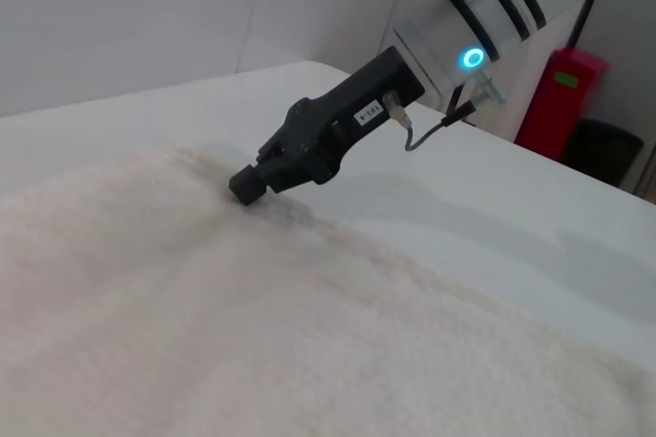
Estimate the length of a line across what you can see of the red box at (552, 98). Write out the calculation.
Physical size: about 17.4 cm
Opposite edges: (536, 90), (582, 113)
Size in the image = sqrt((582 - 536)^2 + (113 - 90)^2) = 51 px
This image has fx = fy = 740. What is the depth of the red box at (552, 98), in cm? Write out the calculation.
Depth = focal length * physical size / size in the image = 740 * 17.4 / 51 = 252.5 cm
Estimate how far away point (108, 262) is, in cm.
40.6
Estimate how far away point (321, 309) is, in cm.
42.3
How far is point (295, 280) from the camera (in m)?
0.444
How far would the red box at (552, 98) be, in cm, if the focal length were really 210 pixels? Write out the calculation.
Depth = focal length * physical size / size in the image = 210 * 17.4 / 51 = 71.6 cm
